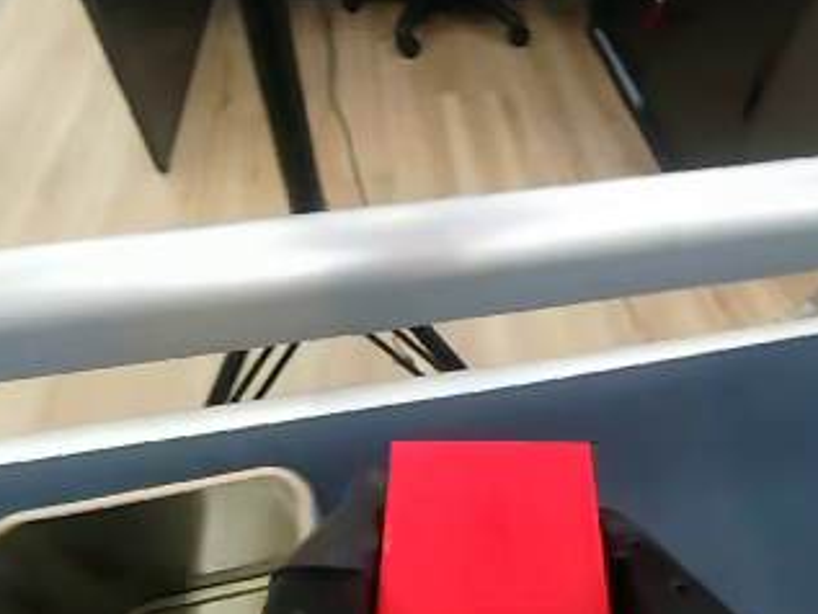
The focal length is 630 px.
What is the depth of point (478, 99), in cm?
137.9
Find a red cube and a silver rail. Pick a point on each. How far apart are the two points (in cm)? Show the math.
Red cube: pixel (486, 571), depth ≈ 11.3 cm
Silver rail: pixel (421, 264), depth ≈ 20.3 cm
Gap across the image ≈ 5.8 cm
Depth gap = 20.3 - 11.3 = 9.0 cm
Total distance = sqrt(gap across the image^2 + depth gap^2) = sqrt(5.8^2 + 9.0^2) = 10.7 cm
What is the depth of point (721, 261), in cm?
22.0
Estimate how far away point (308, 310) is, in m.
0.21
